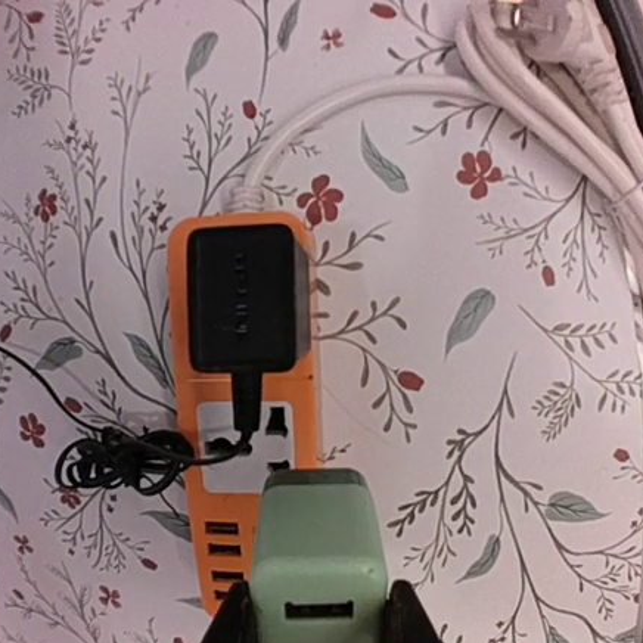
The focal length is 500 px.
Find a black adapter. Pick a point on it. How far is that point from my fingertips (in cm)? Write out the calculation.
Where the fingertips would meet: pixel (321, 606), depth ≈ 9.3 cm
Black adapter: pixel (249, 269), depth ≈ 11.5 cm
Ahead = object depth - fingertip depth = 11.5 - 9.3 = 2.2 cm
Right of the fingertips ≈ -1.6 cm
Down from the fingertips ≈ -7.1 cm
Distance = sqrt(ahead^2 + right^2 + down^2) = sqrt(2.2^2 + (-1.6)^2 + (-7.1)^2) = 7.6 cm
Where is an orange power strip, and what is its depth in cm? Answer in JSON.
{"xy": [223, 516], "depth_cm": 17.6}
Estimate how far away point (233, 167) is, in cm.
18.9
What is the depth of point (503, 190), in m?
0.183
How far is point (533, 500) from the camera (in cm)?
19.8
